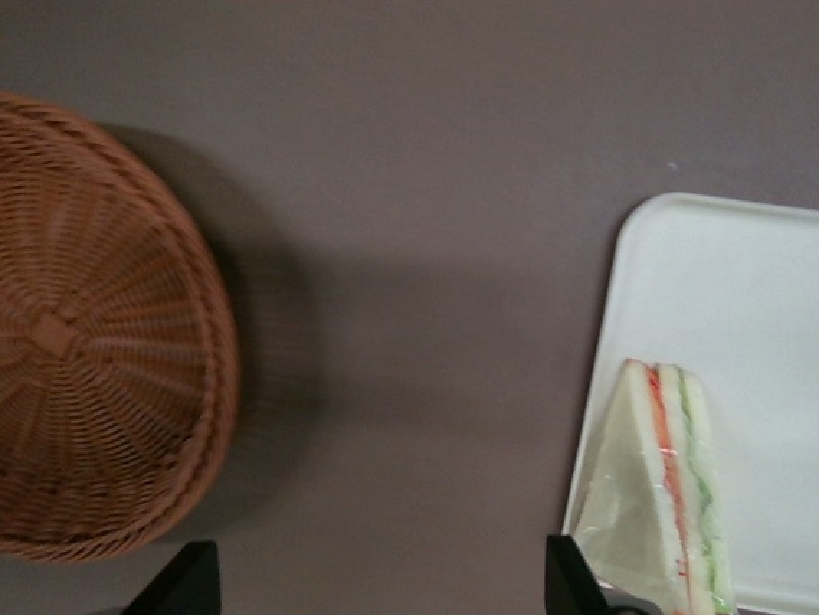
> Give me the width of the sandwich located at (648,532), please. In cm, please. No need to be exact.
9 centimeters
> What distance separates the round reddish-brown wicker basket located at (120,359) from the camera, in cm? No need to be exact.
38 centimeters
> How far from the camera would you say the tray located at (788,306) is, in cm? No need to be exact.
34 centimeters
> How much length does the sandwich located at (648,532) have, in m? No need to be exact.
0.15 meters
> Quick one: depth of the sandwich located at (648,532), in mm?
336 millimeters
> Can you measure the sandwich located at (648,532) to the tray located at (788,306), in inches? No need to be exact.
6 inches
